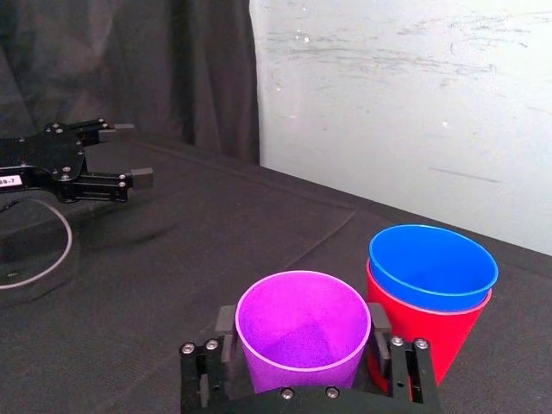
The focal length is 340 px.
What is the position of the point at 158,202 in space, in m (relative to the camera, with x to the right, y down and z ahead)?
(-0.161, -0.014, 0.452)

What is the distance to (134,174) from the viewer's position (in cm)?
29.5

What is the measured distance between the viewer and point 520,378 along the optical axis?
0.218m

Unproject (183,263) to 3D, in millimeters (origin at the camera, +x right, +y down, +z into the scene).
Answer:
(-94, 50, 332)

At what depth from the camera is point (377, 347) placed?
0.511 ft

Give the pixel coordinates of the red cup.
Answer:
[427, 336]

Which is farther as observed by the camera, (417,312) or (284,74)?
(284,74)

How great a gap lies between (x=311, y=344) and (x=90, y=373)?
0.496 feet

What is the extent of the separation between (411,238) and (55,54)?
2.376ft

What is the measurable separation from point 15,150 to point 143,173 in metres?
0.101

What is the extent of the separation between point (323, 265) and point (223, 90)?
62.7cm

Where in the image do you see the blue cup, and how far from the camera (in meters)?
(431, 263), 0.217 meters

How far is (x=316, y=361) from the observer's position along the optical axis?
0.195m

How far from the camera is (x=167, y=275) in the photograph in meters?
0.316

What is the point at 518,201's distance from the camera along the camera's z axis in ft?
1.920

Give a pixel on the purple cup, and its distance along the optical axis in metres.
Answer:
(300, 332), 0.194 metres

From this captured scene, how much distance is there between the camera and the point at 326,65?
28.64 inches

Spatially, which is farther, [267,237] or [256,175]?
[256,175]

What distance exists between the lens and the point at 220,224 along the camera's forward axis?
396 mm

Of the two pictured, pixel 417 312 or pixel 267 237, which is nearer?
pixel 417 312
